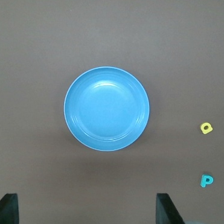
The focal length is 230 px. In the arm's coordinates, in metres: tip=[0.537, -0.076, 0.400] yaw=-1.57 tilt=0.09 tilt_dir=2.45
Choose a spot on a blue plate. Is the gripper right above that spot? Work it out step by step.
Blue plate: pixel (107, 109)
Where the gripper would land: (107, 110)
Error right in the picture ~ -0.001 m
Error up in the picture ~ 0.003 m
Picture right, in the arm's axes = (cos(yaw), sin(yaw)) = (cos(-1.57), sin(-1.57)) = (0.001, -1.000)
Picture up, in the arm's axes = (-sin(yaw), cos(yaw)) = (1.000, 0.001)
Move = error right * picture right + error up * picture up = -0.001 * (0.001, -1.000) + 0.003 * (1.000, 0.001) = (0.003, 0.001) m
Target = tip + move = (0.537, -0.076) + (0.003, 0.001) = (0.540, -0.075) m
Length of the move = sqrt(0.003**2 + 0.001**2) = 0.003 m
Lined up (within 0.02 m)? 0.003 < 0.02, so yes
